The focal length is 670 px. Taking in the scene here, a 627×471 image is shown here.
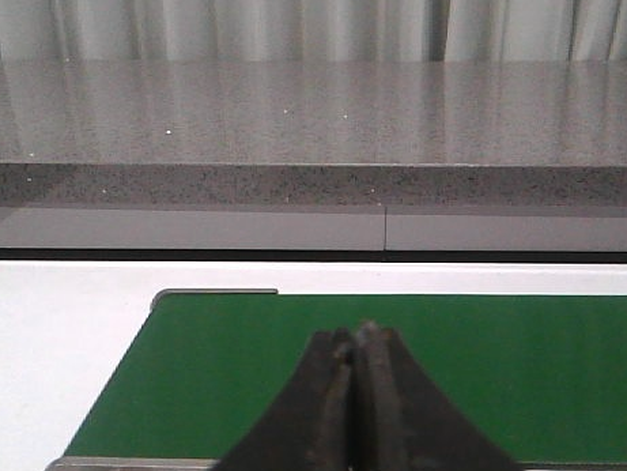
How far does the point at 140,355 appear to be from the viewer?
37.2 cm

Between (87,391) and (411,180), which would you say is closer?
(87,391)

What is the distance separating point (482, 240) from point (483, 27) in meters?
0.589

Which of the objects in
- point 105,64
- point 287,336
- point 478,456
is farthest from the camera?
point 105,64

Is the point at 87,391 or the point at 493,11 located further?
the point at 493,11

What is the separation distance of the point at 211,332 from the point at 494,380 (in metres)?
0.161

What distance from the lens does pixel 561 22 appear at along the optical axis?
3.490ft

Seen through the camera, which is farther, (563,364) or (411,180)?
(411,180)

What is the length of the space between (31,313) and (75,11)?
0.717 metres

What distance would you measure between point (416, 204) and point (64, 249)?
342 millimetres

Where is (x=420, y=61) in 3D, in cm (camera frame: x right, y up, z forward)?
(18.5, 29.9, 113.6)

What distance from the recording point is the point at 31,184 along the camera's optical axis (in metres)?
0.631

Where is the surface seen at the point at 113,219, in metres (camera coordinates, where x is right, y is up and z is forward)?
(-0.188, 0.015, 0.641)

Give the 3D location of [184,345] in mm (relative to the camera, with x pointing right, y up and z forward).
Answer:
(-72, -61, 380)

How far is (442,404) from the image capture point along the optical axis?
0.290 feet

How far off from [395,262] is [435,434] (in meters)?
0.558

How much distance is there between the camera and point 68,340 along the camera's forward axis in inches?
20.45

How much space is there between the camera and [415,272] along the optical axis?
1.978 ft

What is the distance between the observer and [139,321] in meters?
0.541

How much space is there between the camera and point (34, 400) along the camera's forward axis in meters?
0.453

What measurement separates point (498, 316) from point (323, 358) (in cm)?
31.1

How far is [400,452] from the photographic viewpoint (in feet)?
0.253

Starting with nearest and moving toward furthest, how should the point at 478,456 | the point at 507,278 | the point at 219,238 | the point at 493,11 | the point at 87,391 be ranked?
1. the point at 478,456
2. the point at 87,391
3. the point at 507,278
4. the point at 219,238
5. the point at 493,11
